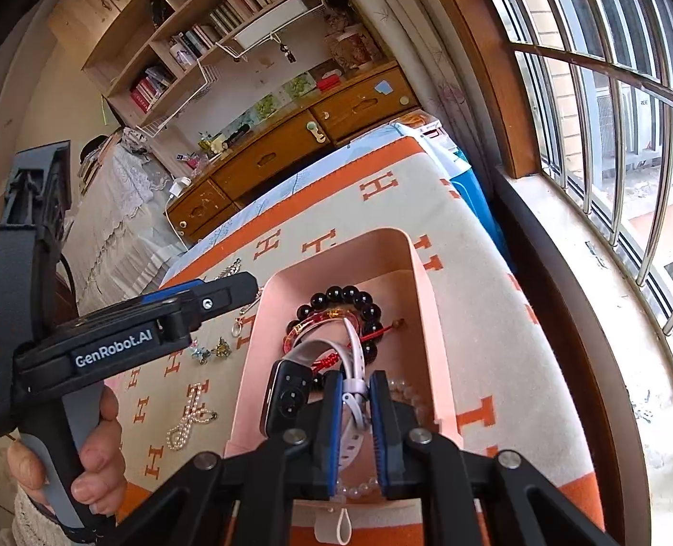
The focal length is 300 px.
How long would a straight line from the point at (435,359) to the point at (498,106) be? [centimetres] 76.3 centimetres
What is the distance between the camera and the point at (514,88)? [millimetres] 538 millimetres
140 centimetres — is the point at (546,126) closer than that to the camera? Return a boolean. true
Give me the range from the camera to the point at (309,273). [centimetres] 24.2 centimetres
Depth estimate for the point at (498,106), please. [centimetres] 58.9 centimetres
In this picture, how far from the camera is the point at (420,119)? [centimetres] 70.8 centimetres
